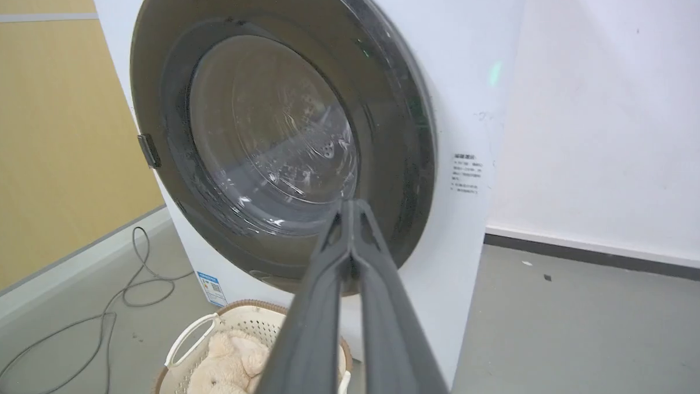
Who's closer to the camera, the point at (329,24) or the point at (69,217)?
the point at (329,24)
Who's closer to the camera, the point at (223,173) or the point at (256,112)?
the point at (256,112)
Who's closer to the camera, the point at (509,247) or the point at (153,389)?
the point at (153,389)
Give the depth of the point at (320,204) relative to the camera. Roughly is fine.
47cm
